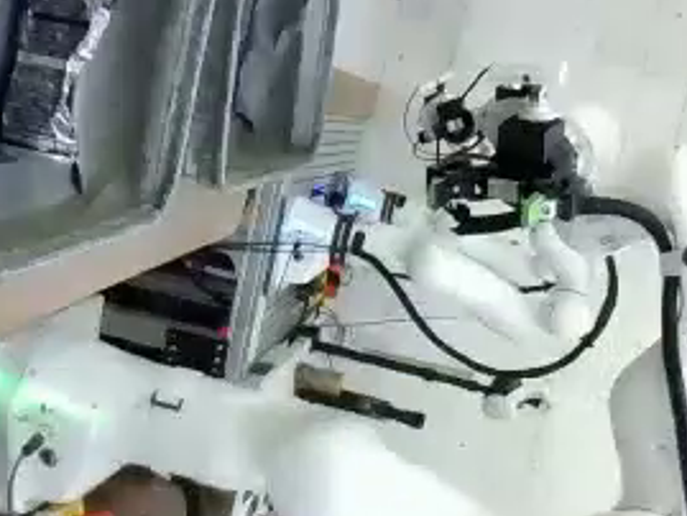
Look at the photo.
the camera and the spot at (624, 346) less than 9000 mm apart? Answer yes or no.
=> Yes.
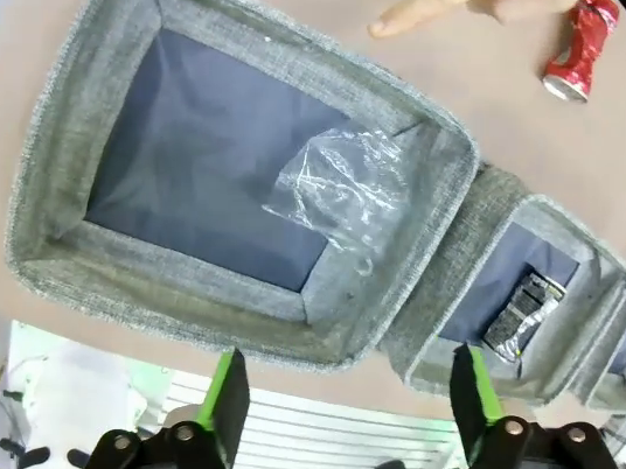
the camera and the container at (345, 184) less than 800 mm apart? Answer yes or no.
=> Yes.
